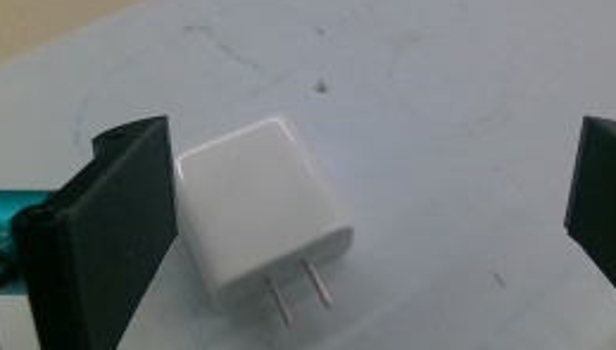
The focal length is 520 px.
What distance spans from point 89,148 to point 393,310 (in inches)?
5.07

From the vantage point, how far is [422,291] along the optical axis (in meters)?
0.173

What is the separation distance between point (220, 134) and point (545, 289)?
0.131 metres

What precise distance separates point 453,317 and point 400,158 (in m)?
0.062

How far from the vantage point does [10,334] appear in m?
0.168

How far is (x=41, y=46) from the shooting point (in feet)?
0.752

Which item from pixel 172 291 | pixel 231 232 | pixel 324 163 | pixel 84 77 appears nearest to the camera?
pixel 231 232

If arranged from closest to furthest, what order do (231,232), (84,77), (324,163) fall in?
(231,232)
(324,163)
(84,77)

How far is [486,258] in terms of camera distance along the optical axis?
7.02 inches

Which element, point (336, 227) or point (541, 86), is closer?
point (336, 227)

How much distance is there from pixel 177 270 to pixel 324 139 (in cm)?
7.3

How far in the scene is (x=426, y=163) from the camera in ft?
0.648

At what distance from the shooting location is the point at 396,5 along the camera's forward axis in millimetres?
240

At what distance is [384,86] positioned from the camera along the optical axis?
216 millimetres

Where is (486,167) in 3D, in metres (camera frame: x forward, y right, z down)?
(0.196, 0.069, -0.003)

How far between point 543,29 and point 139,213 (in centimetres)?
21.1

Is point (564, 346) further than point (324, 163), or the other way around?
point (324, 163)

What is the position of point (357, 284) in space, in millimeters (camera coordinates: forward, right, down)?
(175, 17, 36)

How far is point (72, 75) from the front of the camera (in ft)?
0.724

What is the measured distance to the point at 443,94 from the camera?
0.701 ft

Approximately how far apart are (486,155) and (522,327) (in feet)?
0.212

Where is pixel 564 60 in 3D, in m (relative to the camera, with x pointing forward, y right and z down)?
(0.222, 0.114, -0.051)

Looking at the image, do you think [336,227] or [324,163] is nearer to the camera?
[336,227]
